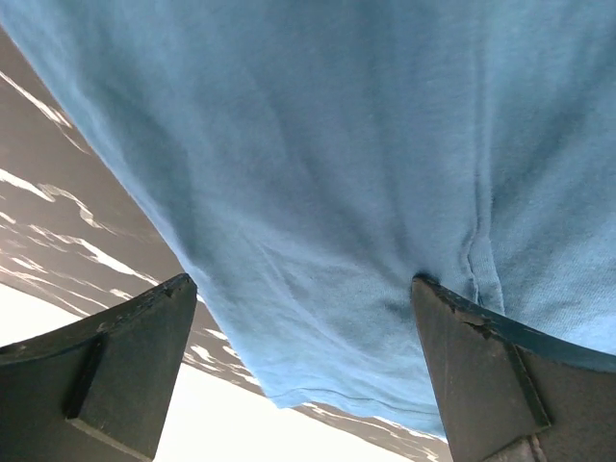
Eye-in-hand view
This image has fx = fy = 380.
The left/right gap between the gripper fingers and the blue cloth at x=321, y=153 measures 0.006 metres right.
The approach-axis offset between the TCP and the blue cloth at x=321, y=153 is 0.014 metres.
